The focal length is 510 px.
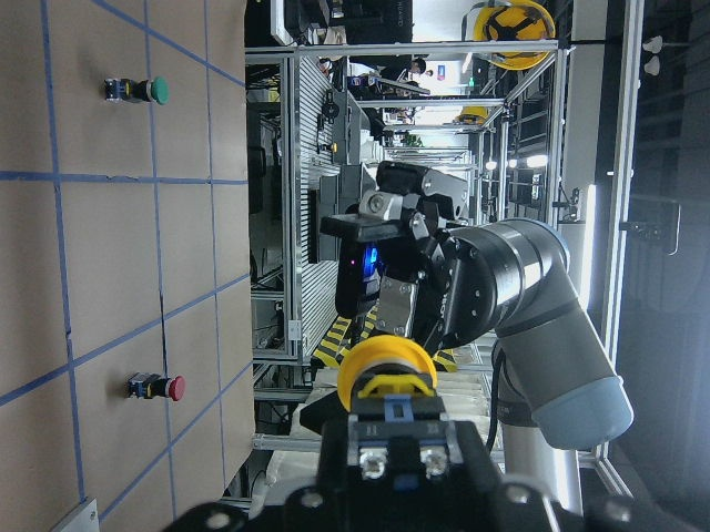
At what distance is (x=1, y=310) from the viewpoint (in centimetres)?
55.0

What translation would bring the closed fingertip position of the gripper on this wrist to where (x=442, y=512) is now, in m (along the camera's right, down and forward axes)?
(0.005, -0.006, -0.052)

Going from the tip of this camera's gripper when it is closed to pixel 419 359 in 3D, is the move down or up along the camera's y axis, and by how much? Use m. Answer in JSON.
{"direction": "up", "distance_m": 0.023}

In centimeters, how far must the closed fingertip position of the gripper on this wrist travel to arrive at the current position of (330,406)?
16.4

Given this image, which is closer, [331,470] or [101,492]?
[331,470]

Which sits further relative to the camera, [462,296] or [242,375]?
[242,375]

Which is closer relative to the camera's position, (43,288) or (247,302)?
(43,288)

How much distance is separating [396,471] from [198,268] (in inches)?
38.58

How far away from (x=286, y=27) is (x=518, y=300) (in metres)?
1.84

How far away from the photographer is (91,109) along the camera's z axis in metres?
0.69

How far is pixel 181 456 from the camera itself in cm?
99.3

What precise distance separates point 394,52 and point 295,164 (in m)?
0.52

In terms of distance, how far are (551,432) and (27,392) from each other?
1.854 ft

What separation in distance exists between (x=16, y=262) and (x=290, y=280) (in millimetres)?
1388

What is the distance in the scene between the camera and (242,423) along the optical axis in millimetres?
1337

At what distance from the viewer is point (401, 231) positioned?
1.013 ft

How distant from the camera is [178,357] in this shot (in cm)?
96.6

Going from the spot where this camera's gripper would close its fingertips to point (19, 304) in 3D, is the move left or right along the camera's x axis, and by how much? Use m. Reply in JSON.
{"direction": "left", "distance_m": 0.392}

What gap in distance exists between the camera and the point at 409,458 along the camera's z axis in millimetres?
129

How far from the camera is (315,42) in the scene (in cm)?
219.7

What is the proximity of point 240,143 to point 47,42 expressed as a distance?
26.05 inches

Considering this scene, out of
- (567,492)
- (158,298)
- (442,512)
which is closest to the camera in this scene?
(442,512)

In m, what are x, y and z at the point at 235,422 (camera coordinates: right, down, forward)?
(-0.306, 0.388, 1.288)

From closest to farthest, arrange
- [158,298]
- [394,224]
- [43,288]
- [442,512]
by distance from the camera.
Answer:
[442,512] → [394,224] → [43,288] → [158,298]

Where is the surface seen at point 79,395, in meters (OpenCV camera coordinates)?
(-0.371, 0.169, 0.684)

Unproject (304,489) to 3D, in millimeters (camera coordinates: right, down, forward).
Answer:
(-11, 47, 109)

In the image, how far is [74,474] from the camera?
0.68 m
